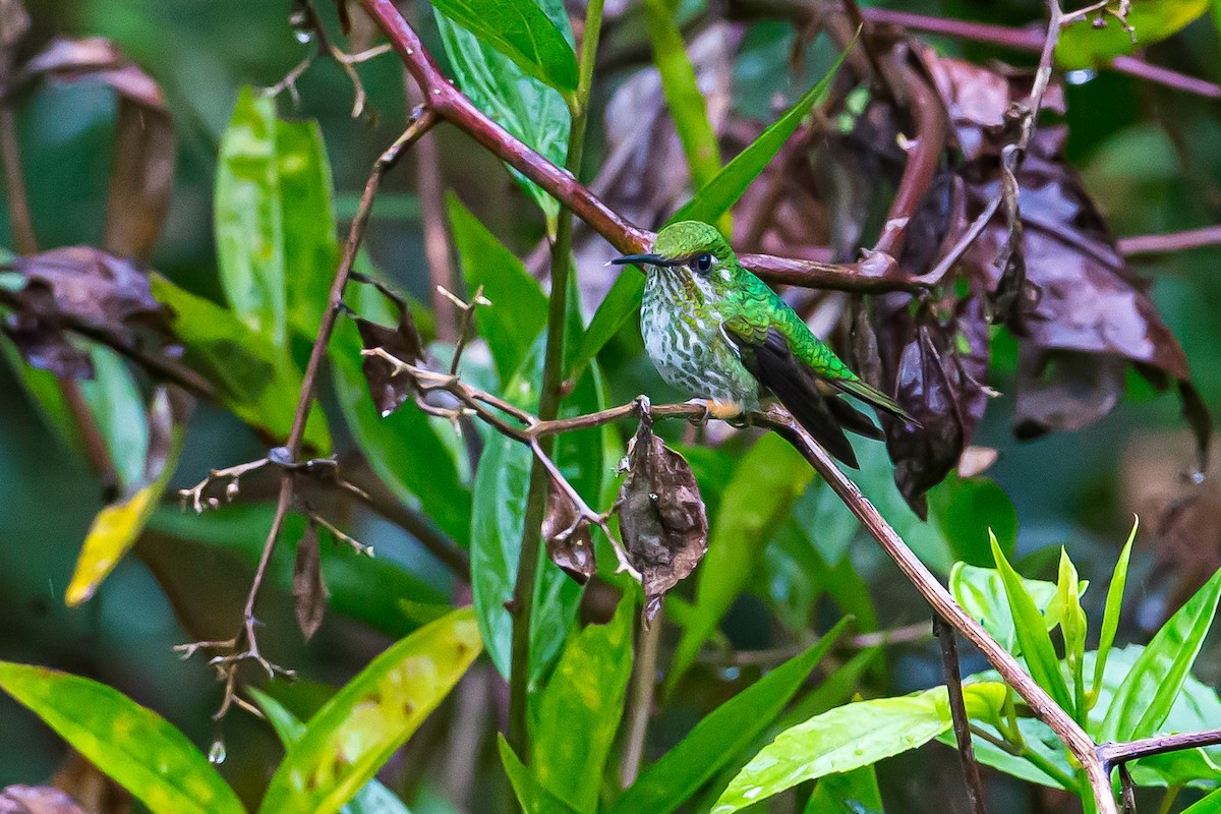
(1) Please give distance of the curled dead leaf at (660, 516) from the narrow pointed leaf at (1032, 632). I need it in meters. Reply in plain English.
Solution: Roughly 0.087m in a straight line.
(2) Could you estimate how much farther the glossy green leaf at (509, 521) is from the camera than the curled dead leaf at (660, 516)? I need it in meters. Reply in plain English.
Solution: Close to 0.103m.
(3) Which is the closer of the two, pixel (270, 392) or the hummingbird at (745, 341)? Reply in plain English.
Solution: The hummingbird at (745, 341), by the look of it.
